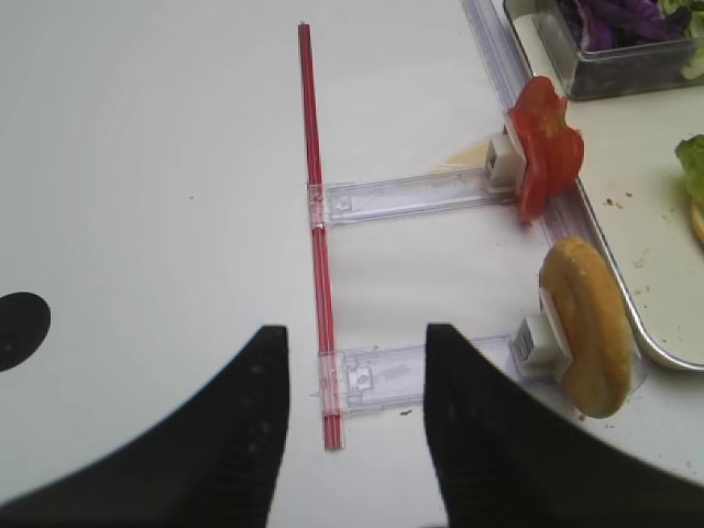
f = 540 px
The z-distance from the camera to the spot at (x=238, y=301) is 37.1 cm.
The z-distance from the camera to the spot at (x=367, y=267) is 37.6 cm.
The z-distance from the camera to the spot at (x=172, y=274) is 38.8 cm.
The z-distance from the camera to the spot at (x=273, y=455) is 10.3 cm.
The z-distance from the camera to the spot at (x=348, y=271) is 37.6 cm.
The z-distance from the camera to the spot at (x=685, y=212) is 37.3 cm.
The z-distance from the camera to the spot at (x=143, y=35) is 54.8 cm.
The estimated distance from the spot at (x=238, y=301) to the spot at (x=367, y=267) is 9.3 cm.
